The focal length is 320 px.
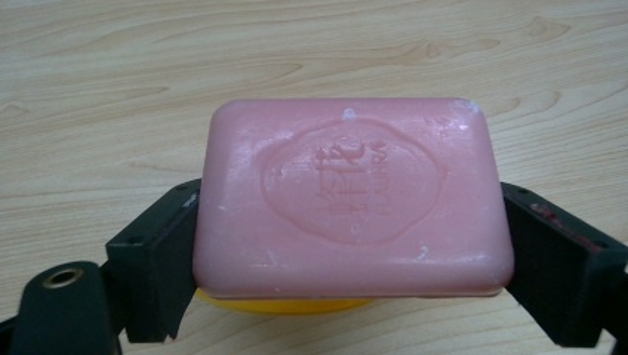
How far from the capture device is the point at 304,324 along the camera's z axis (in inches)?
6.70

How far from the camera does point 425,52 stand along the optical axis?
0.255 m

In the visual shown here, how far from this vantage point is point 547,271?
70mm

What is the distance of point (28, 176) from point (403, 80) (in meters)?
0.259

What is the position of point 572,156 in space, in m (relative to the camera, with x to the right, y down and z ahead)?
(0.178, -0.015, 0.220)

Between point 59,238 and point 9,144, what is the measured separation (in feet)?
0.264

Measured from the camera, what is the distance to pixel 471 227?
0.247 ft

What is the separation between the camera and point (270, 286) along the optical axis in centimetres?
7.2

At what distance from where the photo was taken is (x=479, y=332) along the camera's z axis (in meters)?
0.172

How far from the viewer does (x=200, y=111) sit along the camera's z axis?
224 mm

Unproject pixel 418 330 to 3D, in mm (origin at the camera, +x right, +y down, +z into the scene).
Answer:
(56, 82, 171)

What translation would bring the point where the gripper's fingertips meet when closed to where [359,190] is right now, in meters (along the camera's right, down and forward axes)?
(0.001, -0.004, -0.036)

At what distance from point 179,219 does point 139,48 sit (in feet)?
0.751

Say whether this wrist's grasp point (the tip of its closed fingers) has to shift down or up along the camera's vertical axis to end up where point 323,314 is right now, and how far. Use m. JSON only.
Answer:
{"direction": "down", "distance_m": 0.066}

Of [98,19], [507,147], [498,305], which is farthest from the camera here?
[98,19]

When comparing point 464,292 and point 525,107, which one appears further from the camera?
point 525,107

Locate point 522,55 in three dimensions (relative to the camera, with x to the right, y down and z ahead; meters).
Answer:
(0.168, -0.099, 0.258)

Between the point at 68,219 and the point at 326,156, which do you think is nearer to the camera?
the point at 326,156

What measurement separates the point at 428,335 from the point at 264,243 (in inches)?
5.46

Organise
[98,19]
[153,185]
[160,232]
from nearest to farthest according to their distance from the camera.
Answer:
[160,232] → [153,185] → [98,19]

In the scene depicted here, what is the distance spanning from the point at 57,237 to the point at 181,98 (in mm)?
115

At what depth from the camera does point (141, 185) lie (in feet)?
0.654

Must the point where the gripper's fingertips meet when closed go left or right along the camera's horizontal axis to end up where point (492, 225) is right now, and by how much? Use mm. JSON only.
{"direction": "right", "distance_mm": 33}

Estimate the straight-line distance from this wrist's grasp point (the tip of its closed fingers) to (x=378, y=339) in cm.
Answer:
9.8

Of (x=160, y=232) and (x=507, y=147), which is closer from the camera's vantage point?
(x=160, y=232)

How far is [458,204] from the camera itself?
0.077 metres

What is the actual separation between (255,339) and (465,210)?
0.444 feet
